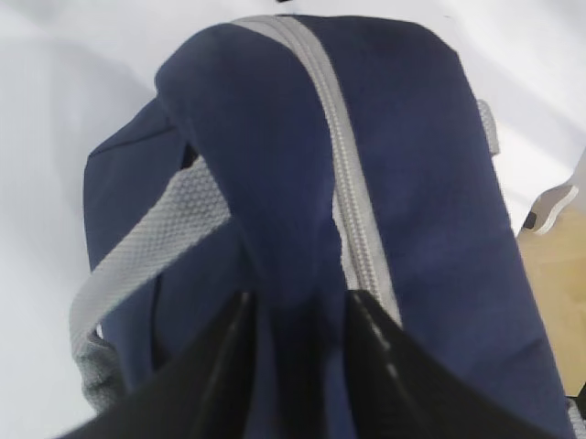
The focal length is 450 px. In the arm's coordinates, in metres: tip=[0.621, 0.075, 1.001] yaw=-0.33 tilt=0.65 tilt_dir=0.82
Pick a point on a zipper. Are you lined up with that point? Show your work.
Zipper: pixel (352, 201)
Where the gripper would land if it went straight down: (303, 337)
Error right in the image: about 0.013 m
Error up in the image: about 0.037 m
Image right, in the arm's axes = (cos(yaw), sin(yaw)) = (cos(-0.33), sin(-0.33)) = (0.946, -0.324)
Image up, in the arm's axes = (-sin(yaw), cos(yaw)) = (0.324, 0.946)
Move = error right * image right + error up * image up = 0.013 * (0.946, -0.324) + 0.037 * (0.324, 0.946) = (0.024, 0.031) m
Goal = tip + move = (0.621, 0.075) + (0.024, 0.031) = (0.645, 0.106) m
Distance to move = sqrt(0.024^2 + 0.031^2) = 0.039 m
Lined up (within 0.02 m)? 0.039 >= 0.02, so no
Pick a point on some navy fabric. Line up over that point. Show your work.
Navy fabric: pixel (298, 306)
Where the gripper would land if it went straight down: (303, 337)
Error right in the image: about -0.004 m
Error up in the image: about 0.008 m
Image right, in the arm's axes = (cos(yaw), sin(yaw)) = (cos(-0.33), sin(-0.33)) = (0.946, -0.324)
Image up, in the arm's axes = (-sin(yaw), cos(yaw)) = (0.324, 0.946)
Move = error right * image right + error up * image up = -0.004 * (0.946, -0.324) + 0.008 * (0.324, 0.946) = (-0.001, 0.009) m
Goal = tip + move = (0.621, 0.075) + (-0.001, 0.009) = (0.620, 0.084) m
Distance to move = sqrt((-0.001)^2 + 0.009^2) = 0.009 m
Lined up to begin with (within 0.02 m)? 0.009 < 0.02, so yes
